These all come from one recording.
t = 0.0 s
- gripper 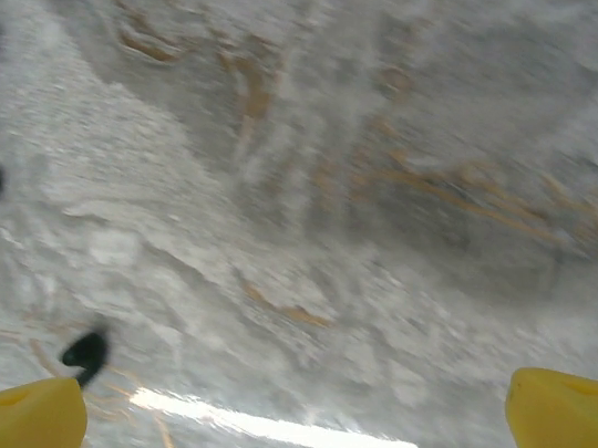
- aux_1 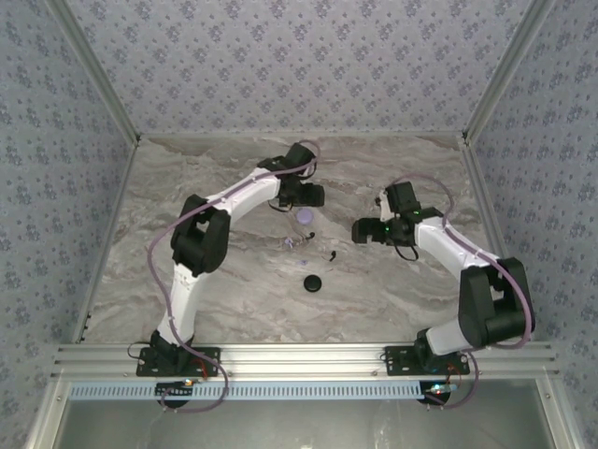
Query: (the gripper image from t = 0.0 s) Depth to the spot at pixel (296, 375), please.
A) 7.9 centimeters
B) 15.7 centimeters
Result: B
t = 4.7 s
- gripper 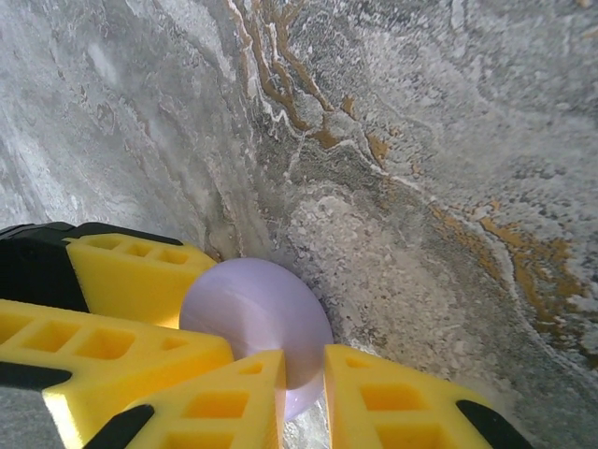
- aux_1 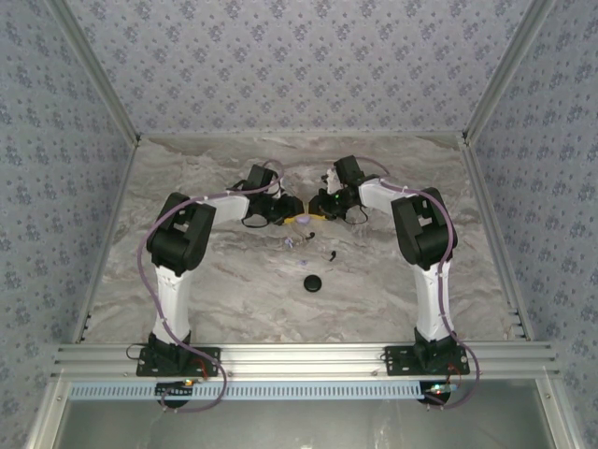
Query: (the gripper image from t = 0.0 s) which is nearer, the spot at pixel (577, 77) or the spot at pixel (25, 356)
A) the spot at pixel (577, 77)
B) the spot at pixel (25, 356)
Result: A
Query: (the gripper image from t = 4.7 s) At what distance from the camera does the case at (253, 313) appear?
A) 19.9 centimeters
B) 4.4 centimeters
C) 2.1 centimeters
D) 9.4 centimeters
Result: D
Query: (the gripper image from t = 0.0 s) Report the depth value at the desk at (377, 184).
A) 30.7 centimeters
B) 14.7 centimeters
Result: B
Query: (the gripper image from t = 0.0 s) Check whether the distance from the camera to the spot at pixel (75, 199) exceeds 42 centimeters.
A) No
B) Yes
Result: A
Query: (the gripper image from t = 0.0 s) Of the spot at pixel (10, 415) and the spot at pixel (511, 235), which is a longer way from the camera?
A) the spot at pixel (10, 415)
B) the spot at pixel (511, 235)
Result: B
